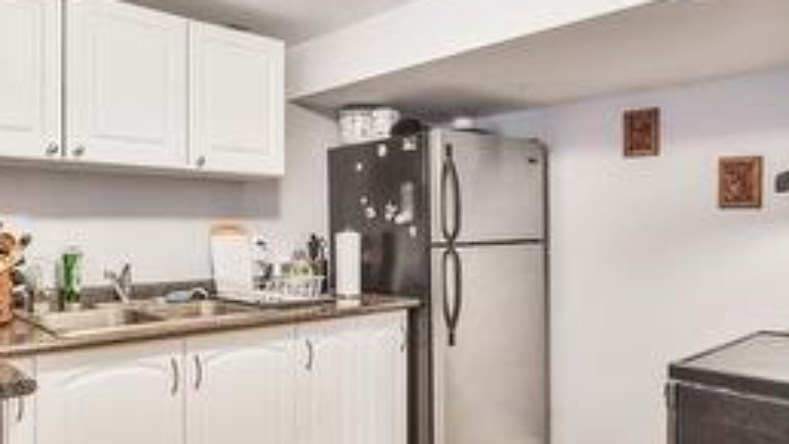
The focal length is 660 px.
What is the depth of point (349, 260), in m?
3.08
